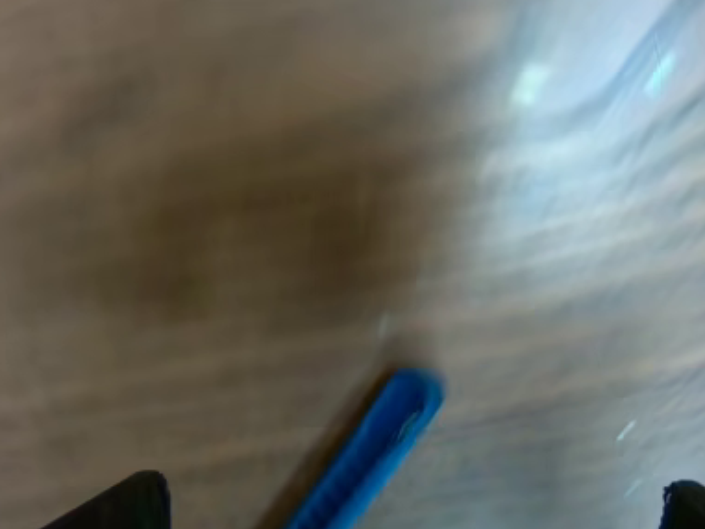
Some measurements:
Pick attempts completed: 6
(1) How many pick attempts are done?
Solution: 6 pick attempts are done.
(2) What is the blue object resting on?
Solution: A brown, wood-look surface
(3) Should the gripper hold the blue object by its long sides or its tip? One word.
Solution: Sides
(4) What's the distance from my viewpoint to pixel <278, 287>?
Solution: 13.2 cm.
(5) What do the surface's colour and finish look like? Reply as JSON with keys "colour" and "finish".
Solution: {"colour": "brown", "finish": "shiny"}
